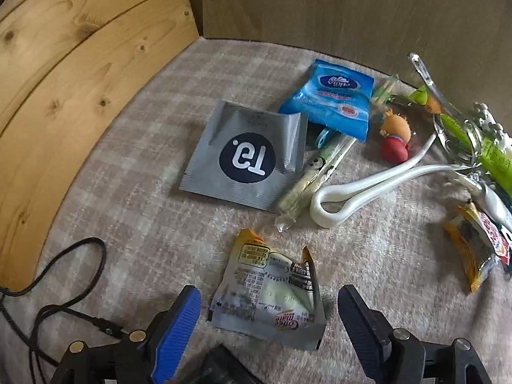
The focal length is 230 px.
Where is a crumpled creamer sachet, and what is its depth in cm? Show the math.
Position in the image: (270, 297)
Edge pixels: (223, 275), (323, 307)
Size in the image = √((323 − 223)² + (307 − 275)²) = 105 px
Real size ≈ 5.4 cm
Distance = focal length × real size / size in the image = 230 × 5.4 / 105 = 11.8 cm
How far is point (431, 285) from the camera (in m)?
0.122
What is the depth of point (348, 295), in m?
0.097
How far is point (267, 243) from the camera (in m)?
0.130
